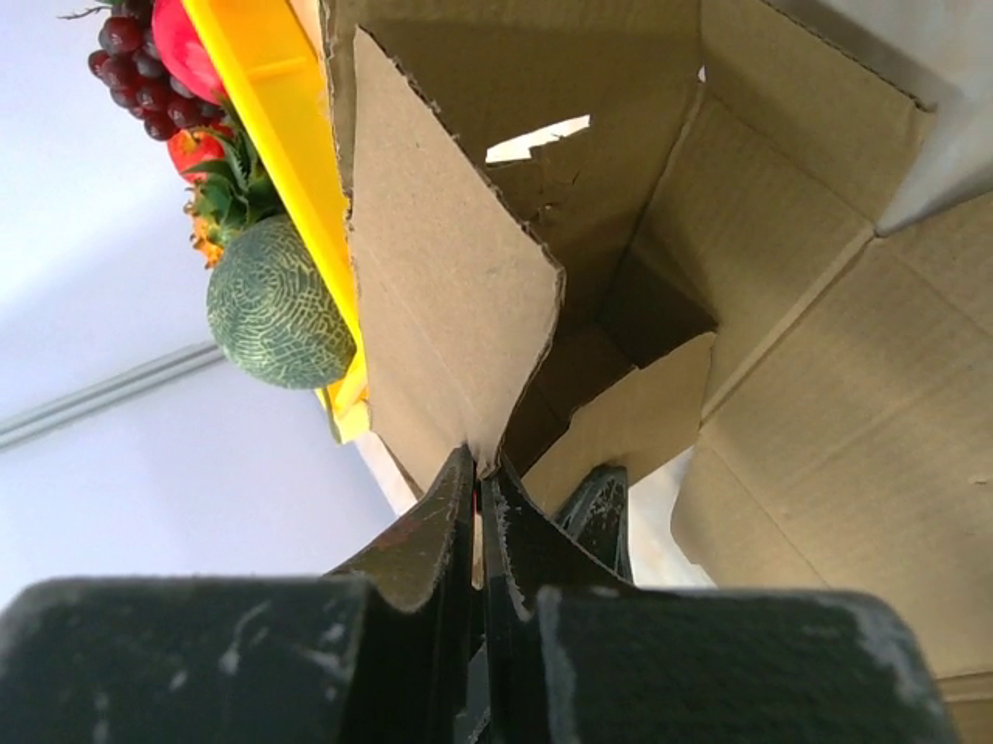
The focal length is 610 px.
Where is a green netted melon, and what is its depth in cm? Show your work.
Location: (273, 318)
Opposite edges: (233, 239), (309, 388)
Apparent size = √((309 - 233)² + (388 - 239)²) = 167 px
True size ≈ 10.7 cm
Depth = focal length · true size / apparent size = 610 · 10.7 / 167 = 39.1 cm
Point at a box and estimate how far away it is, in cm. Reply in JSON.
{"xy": [543, 290], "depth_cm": 9.3}
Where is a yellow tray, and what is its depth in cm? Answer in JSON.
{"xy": [264, 55], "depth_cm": 36.0}
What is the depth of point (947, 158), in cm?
12.0
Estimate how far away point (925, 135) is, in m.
0.12
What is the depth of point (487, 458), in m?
0.13
